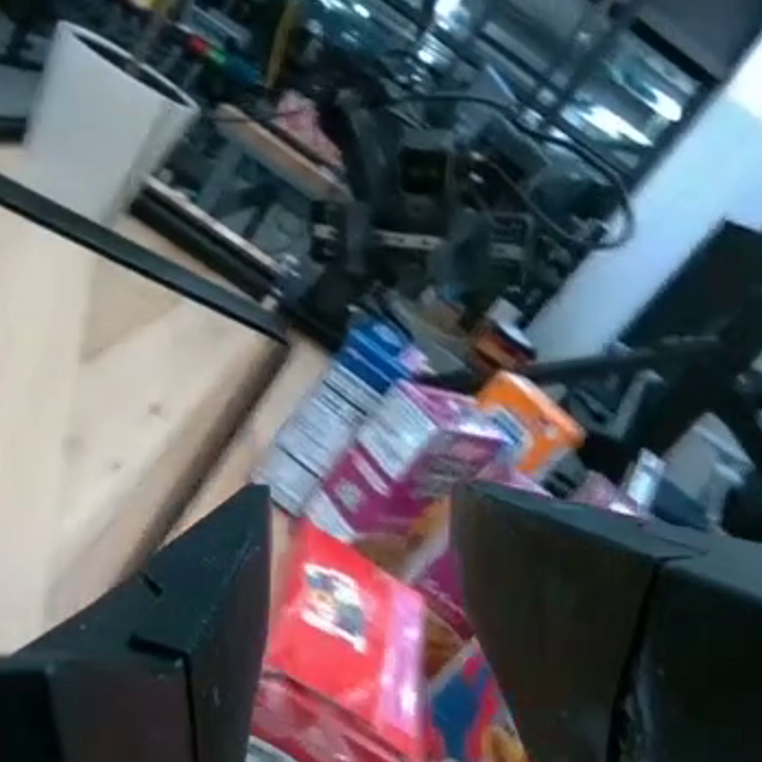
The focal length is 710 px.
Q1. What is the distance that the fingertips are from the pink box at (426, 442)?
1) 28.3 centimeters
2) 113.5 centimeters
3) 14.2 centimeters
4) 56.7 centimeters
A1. 1)

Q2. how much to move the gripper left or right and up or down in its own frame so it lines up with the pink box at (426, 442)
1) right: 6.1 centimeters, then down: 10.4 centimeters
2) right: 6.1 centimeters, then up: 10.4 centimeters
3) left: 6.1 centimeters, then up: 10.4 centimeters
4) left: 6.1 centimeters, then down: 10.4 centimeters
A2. 1)

